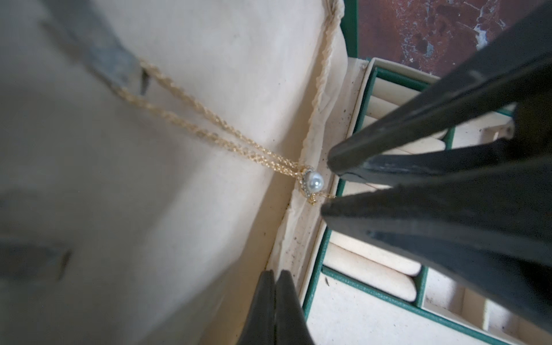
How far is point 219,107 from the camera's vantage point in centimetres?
6.7

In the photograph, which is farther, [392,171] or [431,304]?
[431,304]

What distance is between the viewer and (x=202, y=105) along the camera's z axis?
62 millimetres

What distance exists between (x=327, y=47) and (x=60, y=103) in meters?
0.126

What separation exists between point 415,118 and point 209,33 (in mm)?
65

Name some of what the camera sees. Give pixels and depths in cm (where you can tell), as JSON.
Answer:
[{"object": "pearl pendant", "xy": [312, 180], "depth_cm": 10.3}, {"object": "hook", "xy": [120, 65], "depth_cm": 4.4}, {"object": "jewelry box", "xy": [350, 29], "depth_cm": 13.8}, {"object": "jewelry chain", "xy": [268, 163]}, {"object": "ring rolls", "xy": [373, 278]}]

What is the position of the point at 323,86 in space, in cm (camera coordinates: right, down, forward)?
(3.1, -5.0, 12.2)

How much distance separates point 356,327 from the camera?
130 millimetres

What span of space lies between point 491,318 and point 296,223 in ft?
0.464

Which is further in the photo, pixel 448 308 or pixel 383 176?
pixel 448 308

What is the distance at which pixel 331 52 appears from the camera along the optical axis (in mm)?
122

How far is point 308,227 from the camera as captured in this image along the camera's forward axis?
12.9cm

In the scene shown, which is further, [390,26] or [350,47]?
[390,26]

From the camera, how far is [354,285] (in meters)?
0.130

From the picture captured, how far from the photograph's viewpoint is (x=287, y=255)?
124 millimetres

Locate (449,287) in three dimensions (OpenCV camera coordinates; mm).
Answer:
(119, 74, 132)

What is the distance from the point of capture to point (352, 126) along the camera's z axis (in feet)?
0.476

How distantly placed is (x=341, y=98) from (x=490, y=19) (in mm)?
246
